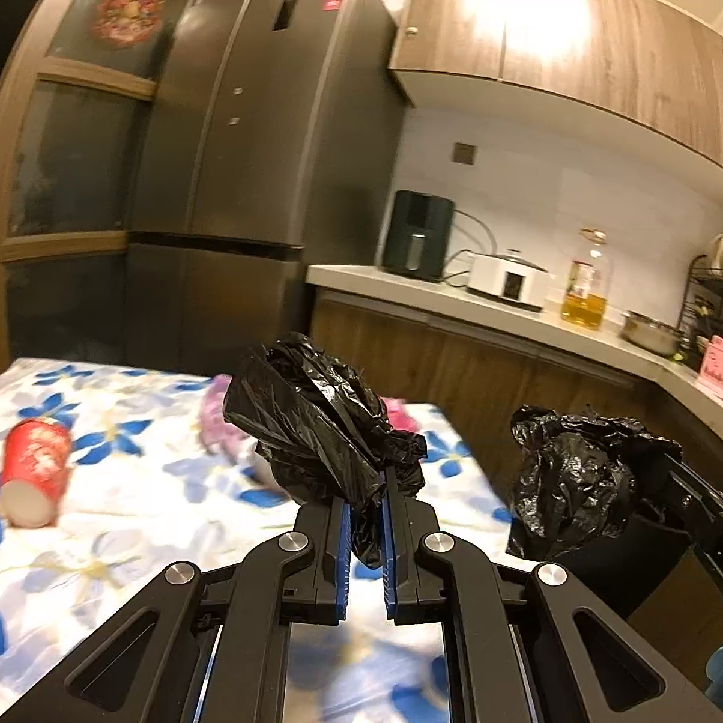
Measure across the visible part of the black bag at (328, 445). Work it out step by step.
Actual size: about 4.5 cm
Opposite edges: (286, 490), (375, 395)
Size in the image = sqrt((375 - 286)^2 + (490 - 395)^2) = 130 px
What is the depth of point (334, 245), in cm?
105.5
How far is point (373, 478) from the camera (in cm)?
10.8
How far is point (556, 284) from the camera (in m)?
1.24
